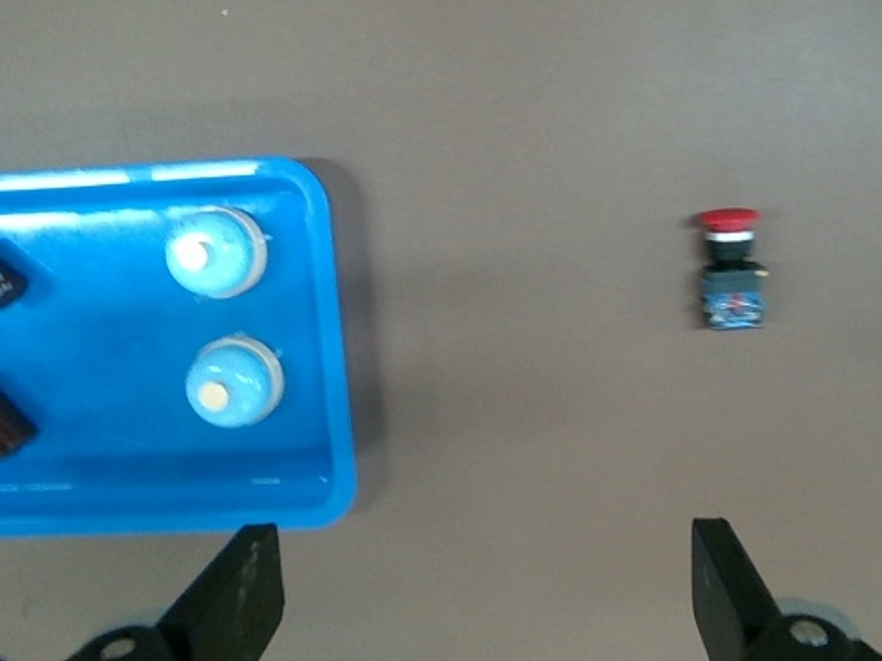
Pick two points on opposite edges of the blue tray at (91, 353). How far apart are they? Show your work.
Real size ≈ 26.0 cm
Edge pixels: (138, 167), (153, 529)
Size in pixels = √((153 - 138)² + (529 - 167)²) = 362 px
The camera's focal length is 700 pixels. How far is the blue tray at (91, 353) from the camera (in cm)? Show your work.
Distance = focal length · real size / size in pixels = 700 · 26.0 / 362 = 50.3 cm
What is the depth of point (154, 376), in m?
0.52
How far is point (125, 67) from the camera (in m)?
0.49
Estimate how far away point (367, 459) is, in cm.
51.8
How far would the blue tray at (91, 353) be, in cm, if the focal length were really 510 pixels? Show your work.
Distance = focal length · real size / size in pixels = 510 · 26.0 / 362 = 36.6 cm
